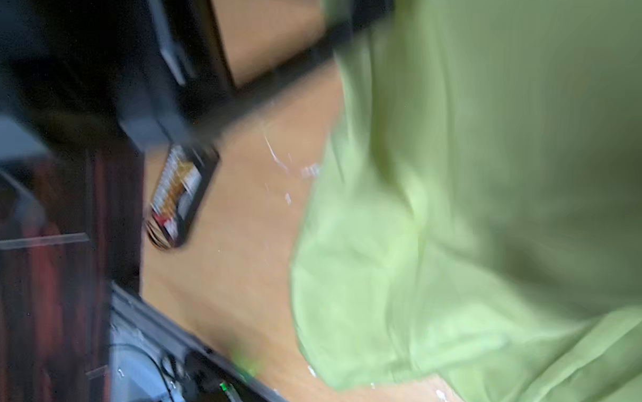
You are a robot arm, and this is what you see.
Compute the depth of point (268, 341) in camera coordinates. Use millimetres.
Close to 434 millimetres.
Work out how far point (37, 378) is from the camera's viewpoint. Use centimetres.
Roughly 62.4 centimetres from the viewpoint.
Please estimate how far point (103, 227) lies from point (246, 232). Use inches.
Roughly 12.3 inches.
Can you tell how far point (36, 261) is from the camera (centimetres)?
Its depth is about 59.5 centimetres.
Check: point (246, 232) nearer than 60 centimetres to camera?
Yes.
